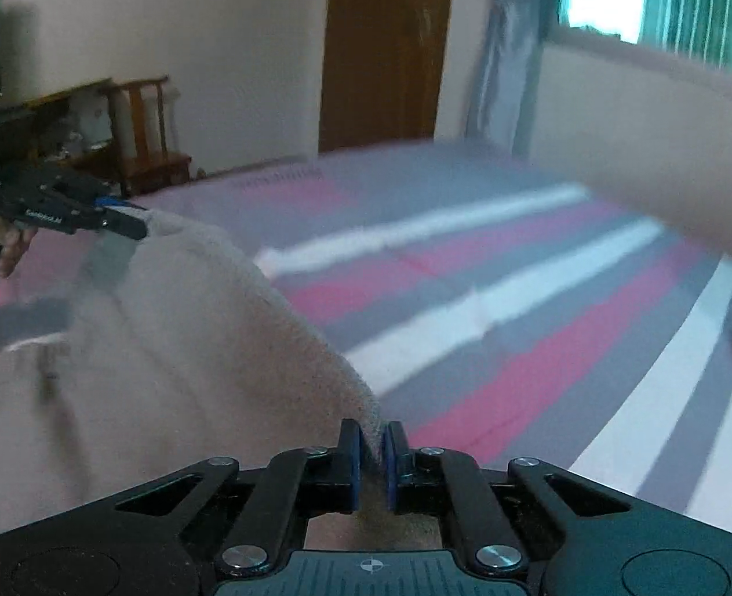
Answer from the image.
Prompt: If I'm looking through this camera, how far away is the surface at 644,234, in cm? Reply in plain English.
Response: The surface at 644,234 sits 77.3 centimetres from the camera.

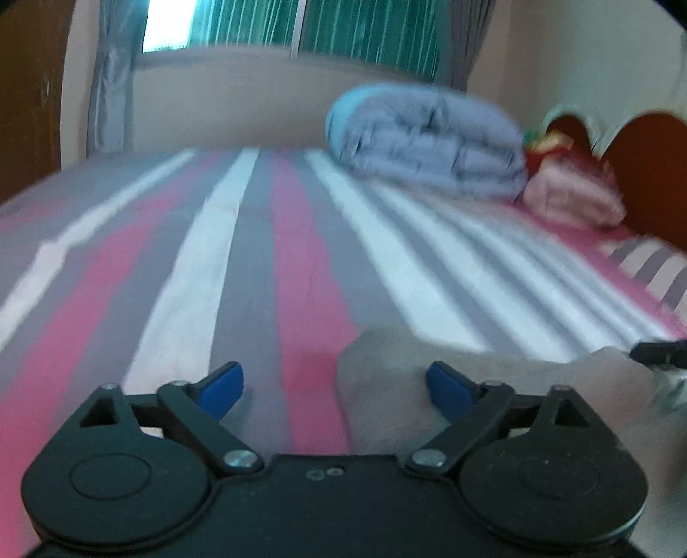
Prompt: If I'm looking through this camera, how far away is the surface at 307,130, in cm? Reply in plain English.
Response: The surface at 307,130 sits 137.2 centimetres from the camera.

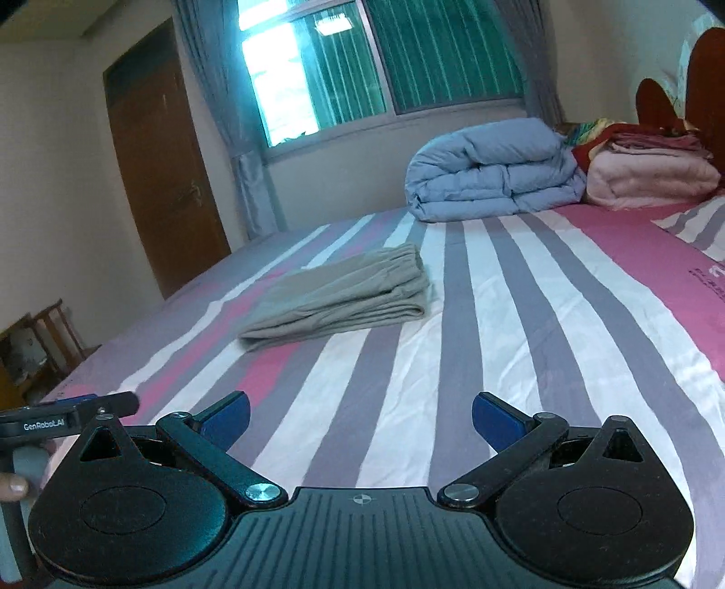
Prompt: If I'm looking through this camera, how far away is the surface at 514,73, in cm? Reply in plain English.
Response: The surface at 514,73 sits 138.7 centimetres from the camera.

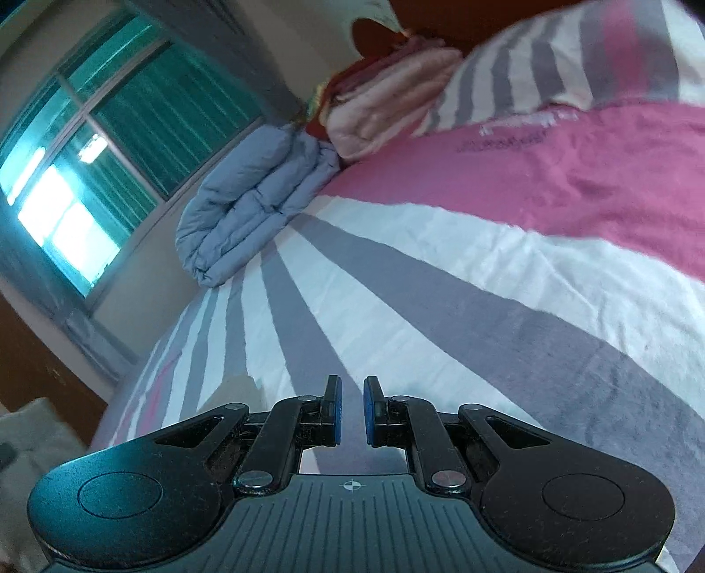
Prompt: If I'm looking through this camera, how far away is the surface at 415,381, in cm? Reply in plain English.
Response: The surface at 415,381 sits 19.0 centimetres from the camera.

